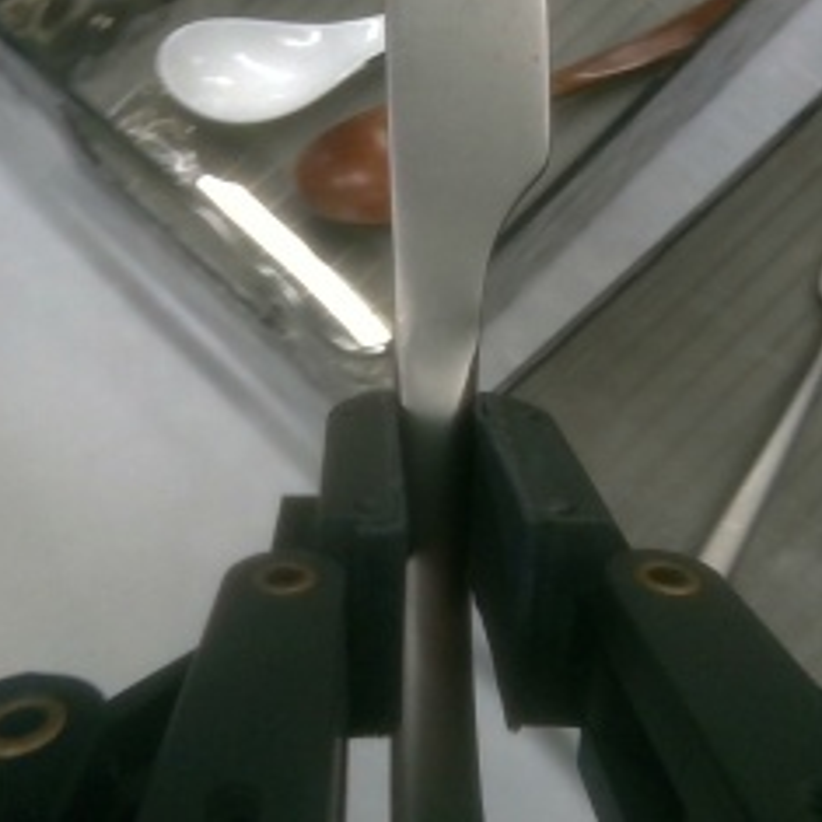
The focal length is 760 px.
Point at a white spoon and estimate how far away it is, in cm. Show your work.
Pixel: (246, 68)
Edges: (159, 71), (358, 67)
Span in pixels = √((358 - 159)² + (71 - 67)²) = 199 px
Actual span ≈ 6.5 cm
Distance from the camera = focal length · actual span / span in pixels = 760 · 6.5 / 199 = 24.8 cm
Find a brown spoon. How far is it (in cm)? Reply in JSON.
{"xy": [344, 183], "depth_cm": 23.3}
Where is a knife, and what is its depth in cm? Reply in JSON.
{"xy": [466, 26], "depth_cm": 8.4}
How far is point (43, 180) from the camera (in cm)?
26.5
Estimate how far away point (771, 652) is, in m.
0.057
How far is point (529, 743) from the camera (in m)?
0.214
